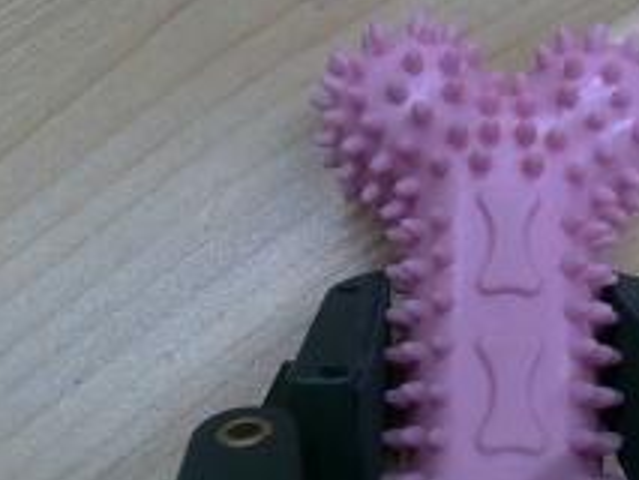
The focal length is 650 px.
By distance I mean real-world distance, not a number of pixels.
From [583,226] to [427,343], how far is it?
0.025m

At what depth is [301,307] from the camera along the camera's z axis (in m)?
0.119

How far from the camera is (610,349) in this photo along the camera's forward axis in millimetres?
77

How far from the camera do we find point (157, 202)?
129 mm

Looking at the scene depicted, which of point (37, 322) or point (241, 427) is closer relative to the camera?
point (241, 427)

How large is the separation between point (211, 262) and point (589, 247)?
7.0 centimetres

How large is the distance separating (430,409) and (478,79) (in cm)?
4.4

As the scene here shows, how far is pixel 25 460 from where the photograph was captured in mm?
117

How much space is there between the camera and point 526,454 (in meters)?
0.069

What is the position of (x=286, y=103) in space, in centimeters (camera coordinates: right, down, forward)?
(-0.6, -2.6, 13.2)

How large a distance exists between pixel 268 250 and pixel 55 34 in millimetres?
63

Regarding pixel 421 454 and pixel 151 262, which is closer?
pixel 421 454

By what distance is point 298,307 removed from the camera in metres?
0.119

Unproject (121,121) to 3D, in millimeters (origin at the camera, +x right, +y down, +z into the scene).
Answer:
(-37, -22, 135)

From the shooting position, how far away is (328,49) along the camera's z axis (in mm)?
135

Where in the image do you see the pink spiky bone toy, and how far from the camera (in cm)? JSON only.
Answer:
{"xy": [502, 229], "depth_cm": 7.9}

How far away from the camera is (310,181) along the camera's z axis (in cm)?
12.6

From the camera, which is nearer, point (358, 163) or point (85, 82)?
point (358, 163)
